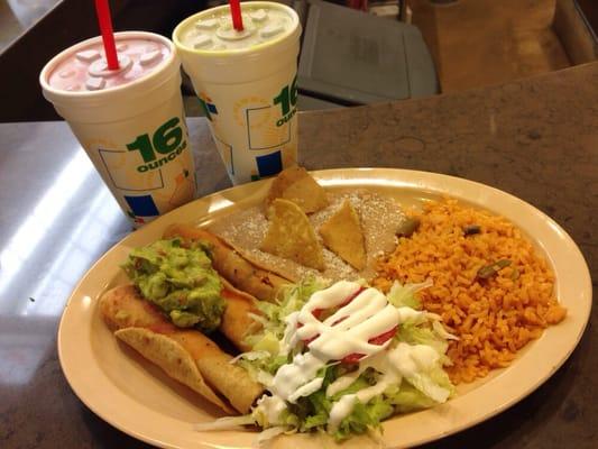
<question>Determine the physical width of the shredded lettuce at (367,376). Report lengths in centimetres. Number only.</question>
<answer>11.5</answer>
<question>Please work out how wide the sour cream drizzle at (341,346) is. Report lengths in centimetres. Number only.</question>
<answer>6.5</answer>
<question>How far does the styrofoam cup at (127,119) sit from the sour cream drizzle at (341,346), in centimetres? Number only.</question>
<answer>19.8</answer>
